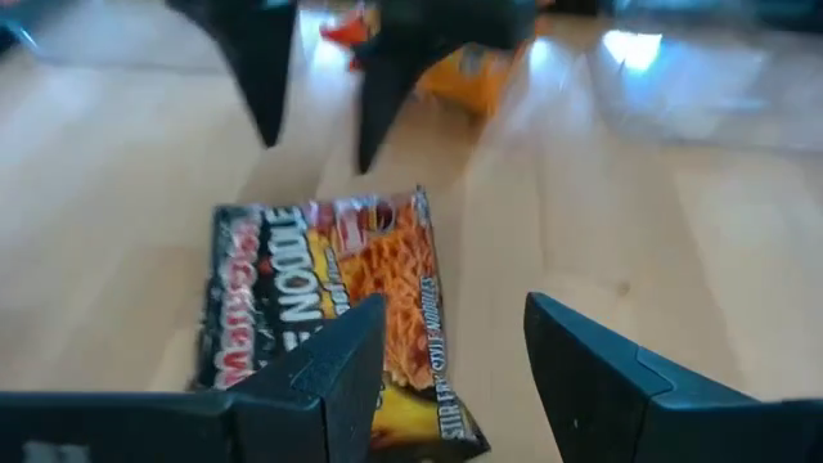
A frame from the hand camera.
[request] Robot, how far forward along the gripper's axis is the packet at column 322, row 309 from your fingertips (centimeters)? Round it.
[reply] 6 cm
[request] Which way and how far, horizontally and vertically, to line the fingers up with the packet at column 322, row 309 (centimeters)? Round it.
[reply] 5 cm to the left / 4 cm down
